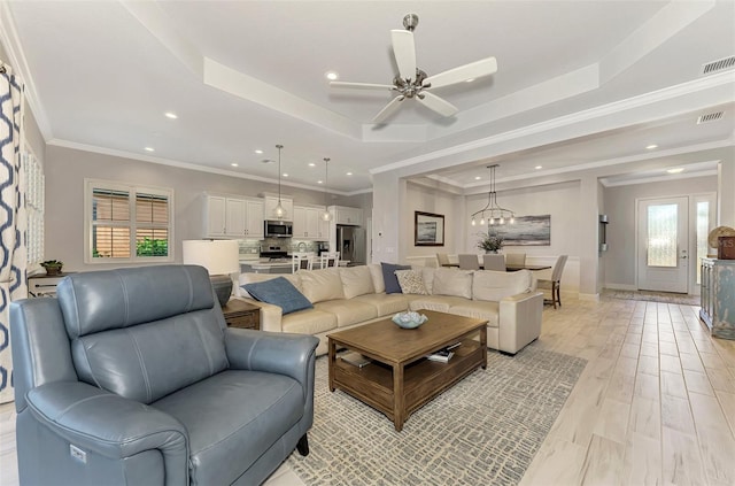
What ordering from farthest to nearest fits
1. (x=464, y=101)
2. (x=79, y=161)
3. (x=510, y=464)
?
1. (x=79, y=161)
2. (x=464, y=101)
3. (x=510, y=464)

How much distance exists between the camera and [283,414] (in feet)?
4.74

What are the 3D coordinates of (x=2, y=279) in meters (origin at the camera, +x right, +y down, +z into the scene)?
(-2.66, 0.27, 2.22)

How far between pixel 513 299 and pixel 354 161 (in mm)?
3795

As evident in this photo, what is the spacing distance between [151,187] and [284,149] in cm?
276

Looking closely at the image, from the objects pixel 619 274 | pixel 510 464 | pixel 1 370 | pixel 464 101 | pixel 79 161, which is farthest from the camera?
pixel 619 274

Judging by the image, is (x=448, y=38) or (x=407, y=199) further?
(x=407, y=199)

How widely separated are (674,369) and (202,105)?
5570 mm

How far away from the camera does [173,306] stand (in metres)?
1.75

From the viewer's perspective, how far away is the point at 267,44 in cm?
277

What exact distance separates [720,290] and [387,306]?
4.27 metres

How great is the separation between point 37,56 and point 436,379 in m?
4.23

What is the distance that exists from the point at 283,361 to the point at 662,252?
29.4 ft

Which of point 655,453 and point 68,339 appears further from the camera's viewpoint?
point 655,453

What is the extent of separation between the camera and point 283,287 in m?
3.35

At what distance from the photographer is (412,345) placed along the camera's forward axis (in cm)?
226

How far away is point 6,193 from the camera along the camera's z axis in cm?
221

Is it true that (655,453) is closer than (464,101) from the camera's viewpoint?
Yes

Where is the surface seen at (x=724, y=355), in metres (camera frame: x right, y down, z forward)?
(3.78, 1.19, 3.23)

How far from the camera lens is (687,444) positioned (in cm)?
184

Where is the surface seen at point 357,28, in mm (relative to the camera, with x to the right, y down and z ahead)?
(-82, -1805, 2559)

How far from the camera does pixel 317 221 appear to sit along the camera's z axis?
8.34 meters

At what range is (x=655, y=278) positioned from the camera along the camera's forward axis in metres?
7.06
